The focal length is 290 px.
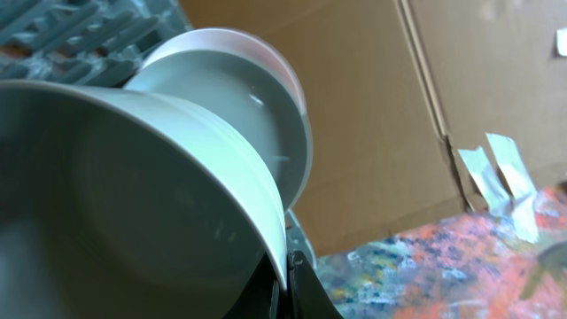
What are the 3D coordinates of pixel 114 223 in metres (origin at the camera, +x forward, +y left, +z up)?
(0.132, 0.079, -0.029)

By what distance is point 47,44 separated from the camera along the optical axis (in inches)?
10.46

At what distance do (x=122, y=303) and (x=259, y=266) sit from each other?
9.0cm

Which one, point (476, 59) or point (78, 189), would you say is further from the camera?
point (476, 59)

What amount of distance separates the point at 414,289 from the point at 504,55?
65.2 centimetres

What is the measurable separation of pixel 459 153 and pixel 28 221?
0.773m

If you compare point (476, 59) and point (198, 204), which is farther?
point (476, 59)

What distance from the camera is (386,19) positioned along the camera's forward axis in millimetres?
605

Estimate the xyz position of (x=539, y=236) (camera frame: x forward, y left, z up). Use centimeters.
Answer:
(75.1, -67.1, -19.9)

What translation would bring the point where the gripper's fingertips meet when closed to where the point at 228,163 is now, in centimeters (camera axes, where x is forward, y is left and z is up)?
(-1.3, 1.5, 3.3)

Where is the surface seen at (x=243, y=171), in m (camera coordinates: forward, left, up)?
(0.087, 0.012, -0.003)

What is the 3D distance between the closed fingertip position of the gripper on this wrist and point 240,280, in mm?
43

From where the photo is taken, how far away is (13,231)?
0.111 m

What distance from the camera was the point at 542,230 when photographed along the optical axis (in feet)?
2.445

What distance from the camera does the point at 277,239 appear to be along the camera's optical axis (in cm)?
8.2

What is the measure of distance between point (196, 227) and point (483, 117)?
0.733 metres

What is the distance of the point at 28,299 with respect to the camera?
11.4 cm

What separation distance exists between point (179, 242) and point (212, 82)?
174 mm

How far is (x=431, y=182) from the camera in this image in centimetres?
71.2

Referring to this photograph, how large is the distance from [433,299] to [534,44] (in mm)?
702

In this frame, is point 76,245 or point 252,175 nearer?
point 252,175

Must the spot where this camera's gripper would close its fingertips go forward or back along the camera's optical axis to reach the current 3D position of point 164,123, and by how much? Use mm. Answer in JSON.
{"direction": "back", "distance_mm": 22}

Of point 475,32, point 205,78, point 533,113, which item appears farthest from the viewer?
point 533,113

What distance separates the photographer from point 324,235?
782mm

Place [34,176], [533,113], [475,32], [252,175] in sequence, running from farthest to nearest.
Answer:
1. [533,113]
2. [475,32]
3. [34,176]
4. [252,175]

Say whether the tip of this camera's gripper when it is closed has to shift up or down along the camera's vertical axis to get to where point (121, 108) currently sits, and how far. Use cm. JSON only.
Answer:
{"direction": "up", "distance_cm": 4.6}

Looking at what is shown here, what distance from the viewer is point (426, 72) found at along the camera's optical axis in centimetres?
63.2
